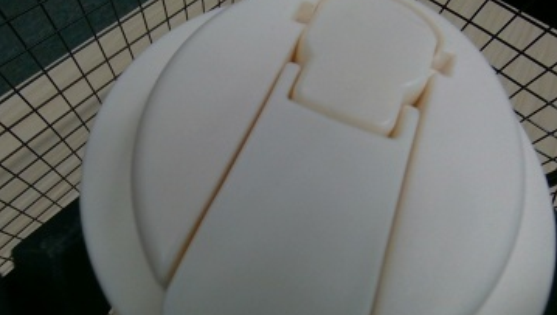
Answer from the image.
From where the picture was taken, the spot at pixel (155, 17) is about 32.1 centimetres away.
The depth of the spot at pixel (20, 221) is 22.0 centimetres.
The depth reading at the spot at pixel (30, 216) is 21.4 centimetres.
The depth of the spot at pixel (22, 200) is 22.6 centimetres.
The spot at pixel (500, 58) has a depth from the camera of 34.3 centimetres.
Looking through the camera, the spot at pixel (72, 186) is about 23.2 centimetres away.
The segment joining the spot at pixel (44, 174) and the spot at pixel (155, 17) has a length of 17.8 centimetres.
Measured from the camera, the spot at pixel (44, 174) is 23.2 centimetres away.
